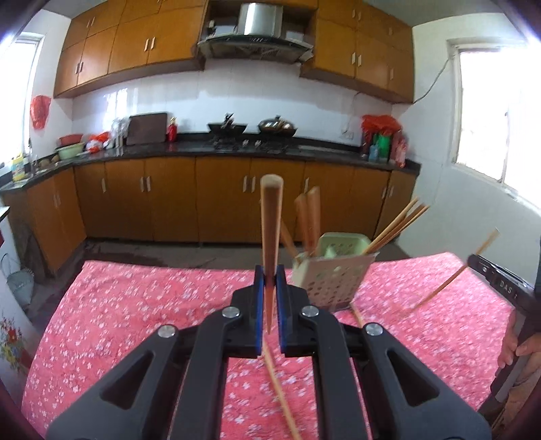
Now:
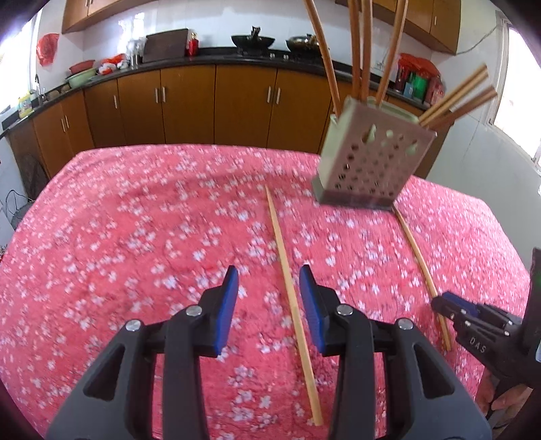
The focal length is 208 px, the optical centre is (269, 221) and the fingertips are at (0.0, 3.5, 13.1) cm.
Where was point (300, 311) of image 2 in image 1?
[282, 392]
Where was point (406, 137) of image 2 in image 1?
[352, 265]
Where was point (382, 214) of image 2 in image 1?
[342, 313]
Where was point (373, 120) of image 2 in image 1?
[322, 266]
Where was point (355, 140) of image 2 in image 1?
[311, 280]
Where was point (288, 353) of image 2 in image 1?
[278, 415]
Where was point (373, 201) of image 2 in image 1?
[332, 307]
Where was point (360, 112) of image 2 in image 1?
[313, 264]
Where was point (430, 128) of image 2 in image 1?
[373, 252]
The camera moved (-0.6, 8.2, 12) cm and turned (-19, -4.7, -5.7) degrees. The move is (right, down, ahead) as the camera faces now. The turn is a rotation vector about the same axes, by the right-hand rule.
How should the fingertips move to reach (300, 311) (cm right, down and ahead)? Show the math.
In image 1: (282, 392)
Lens distortion: too large to triangulate
Depth ≈ 16.4 cm
Right of the camera ≈ 2.6 cm
Down from the camera ≈ 7.7 cm
From the fingertips = (right, down, depth) - fingertips = (2.6, 7.7, 16.4) - (0.0, 3.5, 13.1) = (2.6, 4.2, 3.3) cm
Between the fingers? no
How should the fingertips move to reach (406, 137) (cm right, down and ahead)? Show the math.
In image 1: (352, 265)
Lens distortion: too large to triangulate
Depth ≈ 19.3 cm
Right of the camera ≈ 16.3 cm
Down from the camera ≈ -9.9 cm
From the fingertips = (right, down, depth) - fingertips = (16.3, -9.9, 19.3) - (0.0, 3.5, 13.1) = (16.3, -13.4, 6.2) cm
Between the fingers? no
